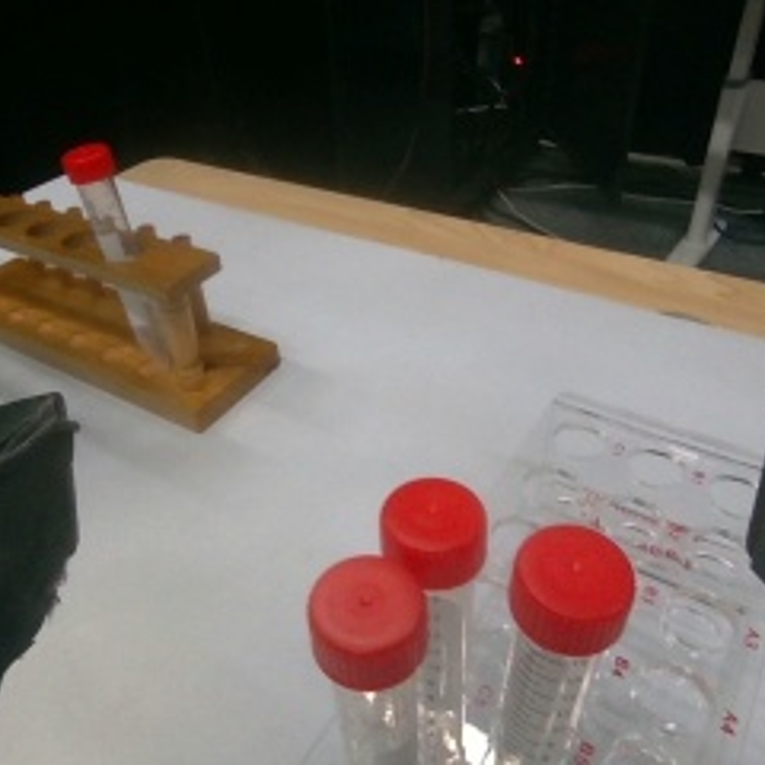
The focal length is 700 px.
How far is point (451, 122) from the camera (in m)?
1.641
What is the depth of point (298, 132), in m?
1.675
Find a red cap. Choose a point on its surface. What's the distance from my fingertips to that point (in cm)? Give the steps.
Where the fingertips would meet: pixel (395, 421), depth ≈ 11.2 cm
Red cap: pixel (431, 521), depth ≈ 13.3 cm
Forward = object depth − fingertip depth = 13.3 − 11.2 = 2.1 cm
Right of the fingertips ≈ 0.9 cm
Down from the fingertips ≈ 2.0 cm
Distance = √(forward² + right² + down²) = √(2.1² + 0.9² + 2.0²) = 3.0 cm
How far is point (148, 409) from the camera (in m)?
0.367
